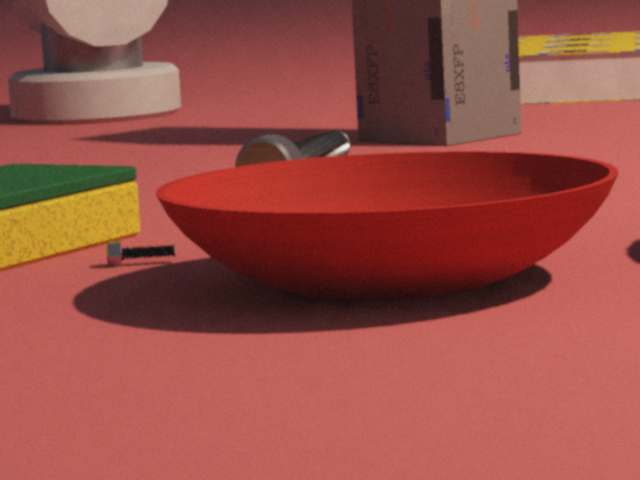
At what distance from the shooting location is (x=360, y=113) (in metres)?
1.201

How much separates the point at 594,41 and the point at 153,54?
81.2 cm

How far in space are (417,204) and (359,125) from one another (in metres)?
0.417

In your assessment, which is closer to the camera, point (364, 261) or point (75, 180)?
point (364, 261)

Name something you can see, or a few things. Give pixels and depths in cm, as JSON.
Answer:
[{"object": "bowl", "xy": [388, 238], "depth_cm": 64.8}]

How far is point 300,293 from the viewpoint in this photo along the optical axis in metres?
0.700

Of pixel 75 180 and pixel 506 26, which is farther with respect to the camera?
pixel 506 26

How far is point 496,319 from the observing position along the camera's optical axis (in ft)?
2.132

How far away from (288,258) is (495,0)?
1.787ft

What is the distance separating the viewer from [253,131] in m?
1.301

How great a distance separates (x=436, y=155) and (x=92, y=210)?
0.491 ft

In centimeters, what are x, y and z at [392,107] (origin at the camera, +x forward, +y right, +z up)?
(118.2, 4.3, 7.8)

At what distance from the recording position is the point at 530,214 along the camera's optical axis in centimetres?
65.9

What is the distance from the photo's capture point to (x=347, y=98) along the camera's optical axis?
59.63 inches

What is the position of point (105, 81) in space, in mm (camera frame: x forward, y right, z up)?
(1407, -150, 111)

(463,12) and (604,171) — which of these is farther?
(463,12)

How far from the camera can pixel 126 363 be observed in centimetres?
61.2

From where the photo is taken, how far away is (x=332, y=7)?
10.663 feet
